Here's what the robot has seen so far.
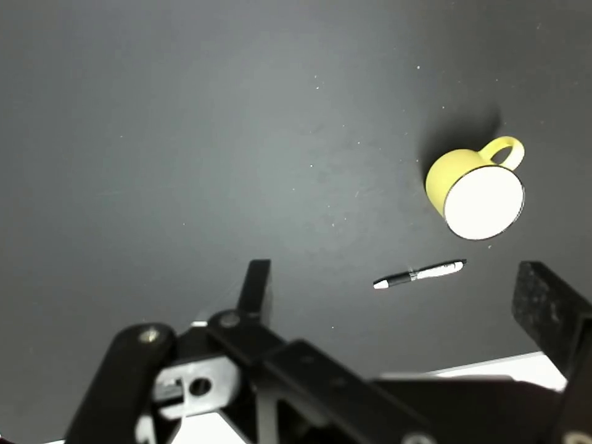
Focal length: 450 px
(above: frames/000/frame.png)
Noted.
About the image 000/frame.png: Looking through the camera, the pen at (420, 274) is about 65.7 cm away.
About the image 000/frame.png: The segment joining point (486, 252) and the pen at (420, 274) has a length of 10.2 cm.
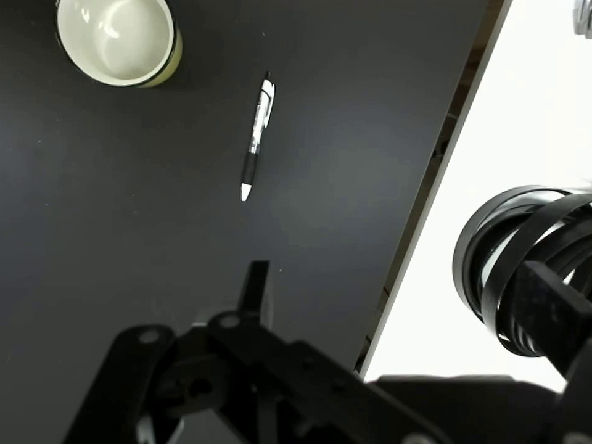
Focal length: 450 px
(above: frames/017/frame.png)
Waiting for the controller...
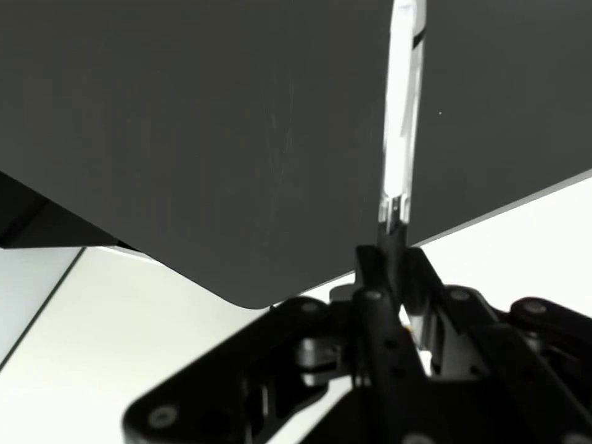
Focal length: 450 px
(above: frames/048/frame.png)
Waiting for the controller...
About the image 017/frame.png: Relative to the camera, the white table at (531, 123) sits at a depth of 54.6 cm.
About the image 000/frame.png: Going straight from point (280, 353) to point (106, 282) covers 60.2 cm.
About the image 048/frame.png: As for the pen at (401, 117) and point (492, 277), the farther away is point (492, 277).
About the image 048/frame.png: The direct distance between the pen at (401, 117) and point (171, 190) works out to 50.7 cm.
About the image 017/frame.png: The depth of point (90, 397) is 8.9 cm.
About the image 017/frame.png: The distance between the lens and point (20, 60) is 45.3 cm.
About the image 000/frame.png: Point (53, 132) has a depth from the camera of 54.3 cm.
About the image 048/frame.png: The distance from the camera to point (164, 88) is 46.7 cm.
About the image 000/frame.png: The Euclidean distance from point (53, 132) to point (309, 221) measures 32.7 cm.
